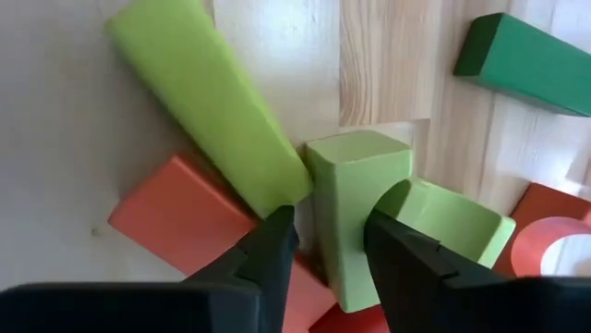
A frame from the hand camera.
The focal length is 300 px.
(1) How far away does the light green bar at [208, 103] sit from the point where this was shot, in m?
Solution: Its depth is about 0.088 metres.
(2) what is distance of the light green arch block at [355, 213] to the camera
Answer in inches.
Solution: Roughly 3.8 inches.
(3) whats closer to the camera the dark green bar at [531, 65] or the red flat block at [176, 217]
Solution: The red flat block is closest.
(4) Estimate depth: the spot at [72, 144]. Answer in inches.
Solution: 3.7 inches from the camera.
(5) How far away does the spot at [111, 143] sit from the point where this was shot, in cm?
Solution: About 9.7 centimetres.
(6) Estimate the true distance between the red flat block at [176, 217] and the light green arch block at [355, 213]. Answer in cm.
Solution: Best guess: 5.7 centimetres.
